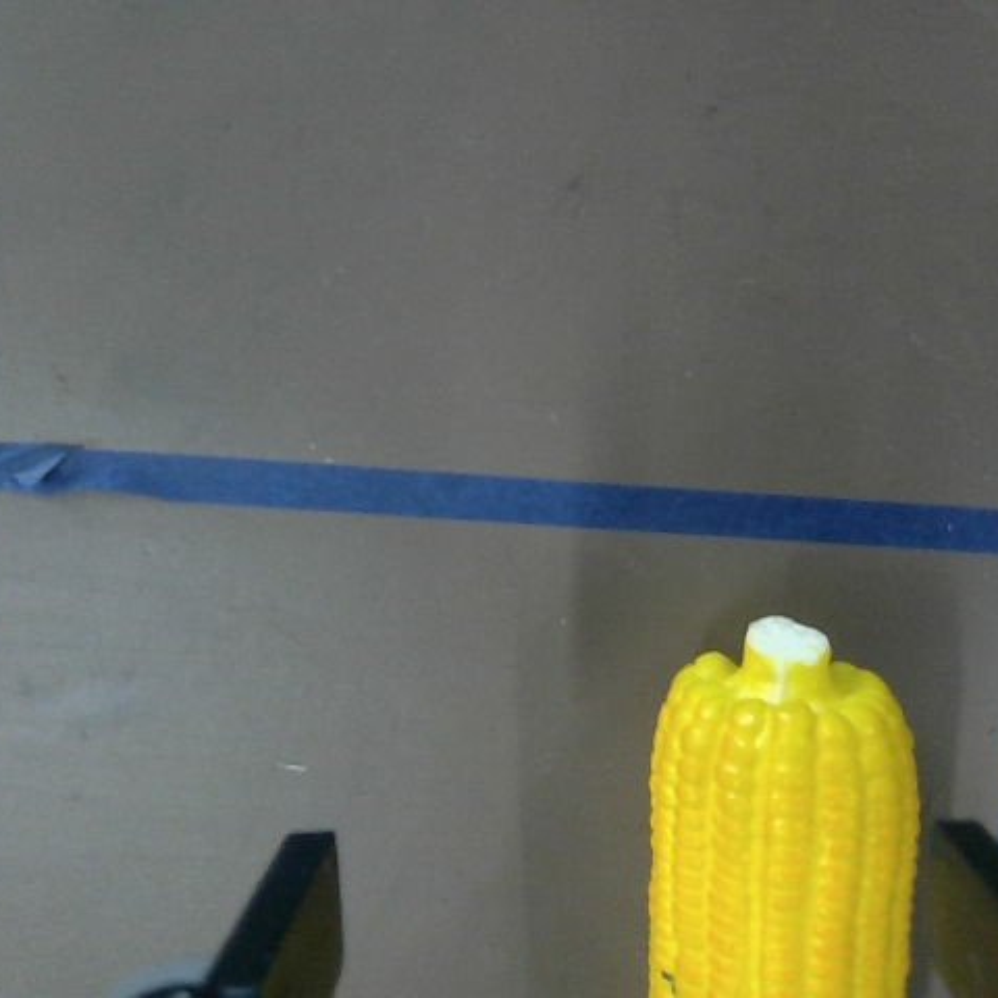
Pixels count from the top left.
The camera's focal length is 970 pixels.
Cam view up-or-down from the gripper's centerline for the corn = Up.
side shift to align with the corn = 3 centimetres to the right.
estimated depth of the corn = 17 centimetres.
